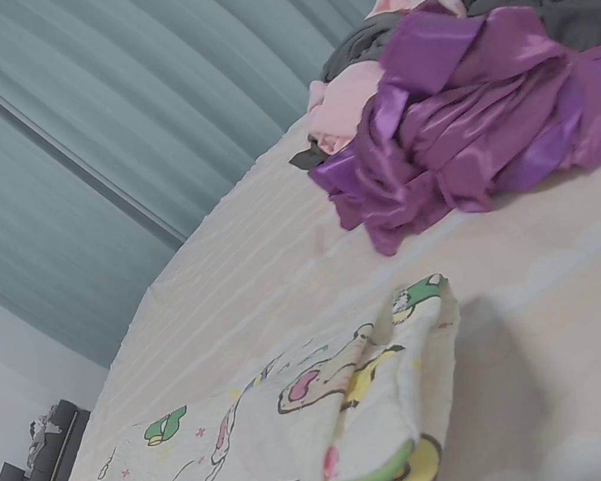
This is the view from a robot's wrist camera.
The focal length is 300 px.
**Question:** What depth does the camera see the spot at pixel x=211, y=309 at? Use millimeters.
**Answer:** 453 millimeters.

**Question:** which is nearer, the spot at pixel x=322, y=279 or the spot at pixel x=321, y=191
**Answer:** The spot at pixel x=322, y=279.

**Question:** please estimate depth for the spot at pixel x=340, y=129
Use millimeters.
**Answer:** 333 millimeters.

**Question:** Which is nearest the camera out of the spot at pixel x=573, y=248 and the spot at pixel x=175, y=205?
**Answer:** The spot at pixel x=573, y=248.

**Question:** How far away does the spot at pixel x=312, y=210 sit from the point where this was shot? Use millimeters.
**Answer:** 401 millimeters.

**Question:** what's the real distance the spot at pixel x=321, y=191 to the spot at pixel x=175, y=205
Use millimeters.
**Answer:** 1403 millimeters.

